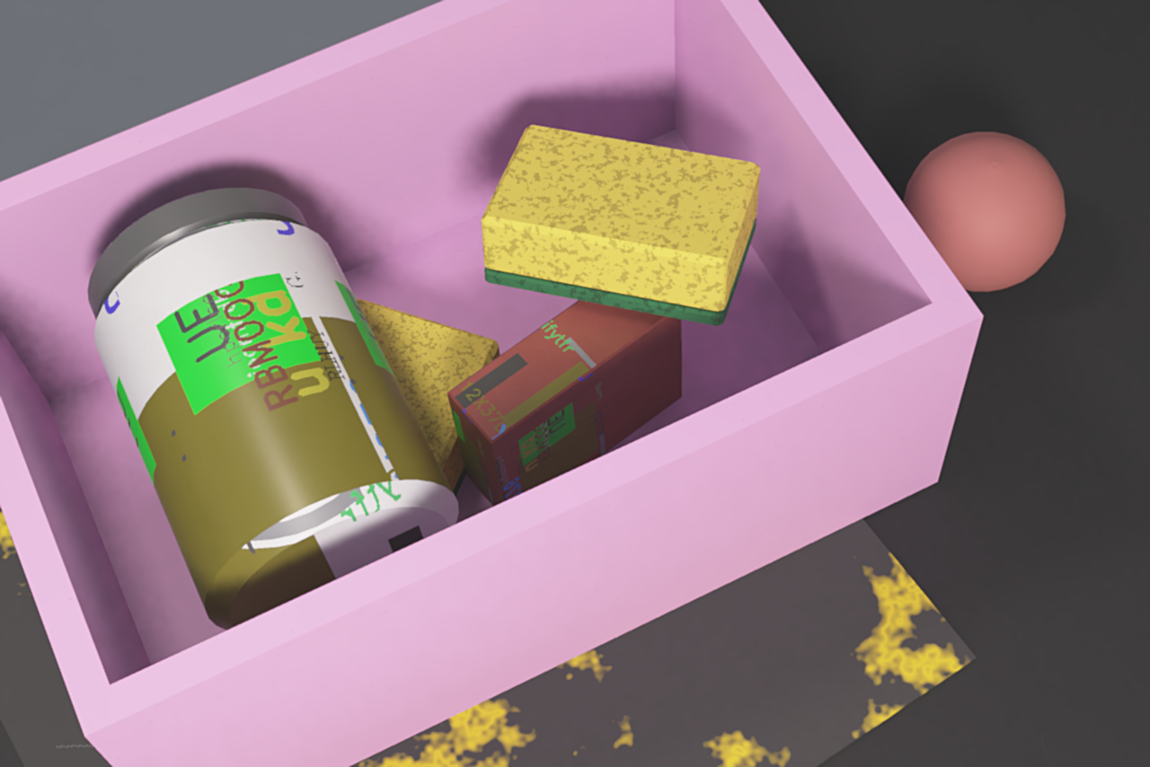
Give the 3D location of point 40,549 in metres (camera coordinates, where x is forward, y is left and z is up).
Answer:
(0.548, 0.162, -0.050)

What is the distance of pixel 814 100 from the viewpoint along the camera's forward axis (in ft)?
2.014

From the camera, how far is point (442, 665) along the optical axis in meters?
0.599

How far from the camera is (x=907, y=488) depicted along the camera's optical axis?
26.20 inches

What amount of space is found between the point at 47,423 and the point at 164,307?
112 mm

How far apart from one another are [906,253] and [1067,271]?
0.161 m

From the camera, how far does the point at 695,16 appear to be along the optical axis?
67.0cm

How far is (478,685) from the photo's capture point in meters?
0.628

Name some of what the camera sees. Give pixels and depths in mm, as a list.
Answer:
- box (565,396): 626 mm
- ball (988,208): 666 mm

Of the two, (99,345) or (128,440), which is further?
(128,440)

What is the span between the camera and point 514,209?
0.620 m

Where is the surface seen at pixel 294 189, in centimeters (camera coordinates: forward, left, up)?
(67.3, 10.4, 7.2)

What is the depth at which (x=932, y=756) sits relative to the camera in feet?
2.052

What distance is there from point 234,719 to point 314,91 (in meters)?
0.220

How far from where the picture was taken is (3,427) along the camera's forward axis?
0.570m

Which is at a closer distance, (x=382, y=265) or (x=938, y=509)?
(x=938, y=509)

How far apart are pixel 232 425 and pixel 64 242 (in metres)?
0.120

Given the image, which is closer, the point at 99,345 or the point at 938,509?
the point at 99,345
